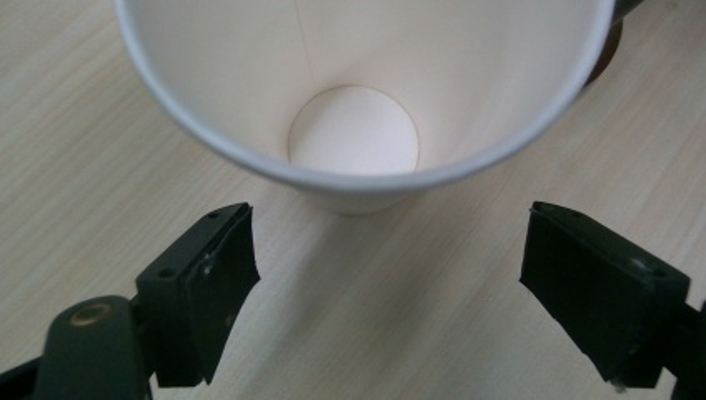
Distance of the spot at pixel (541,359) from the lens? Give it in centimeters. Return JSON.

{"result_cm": 15.4}

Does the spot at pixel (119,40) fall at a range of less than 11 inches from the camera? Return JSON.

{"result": true}

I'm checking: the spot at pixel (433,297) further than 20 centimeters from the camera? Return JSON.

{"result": false}

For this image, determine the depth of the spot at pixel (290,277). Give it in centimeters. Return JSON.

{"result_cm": 15.7}

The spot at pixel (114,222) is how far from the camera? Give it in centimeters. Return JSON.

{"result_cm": 15.8}

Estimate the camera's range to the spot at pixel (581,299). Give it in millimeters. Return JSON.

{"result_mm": 77}

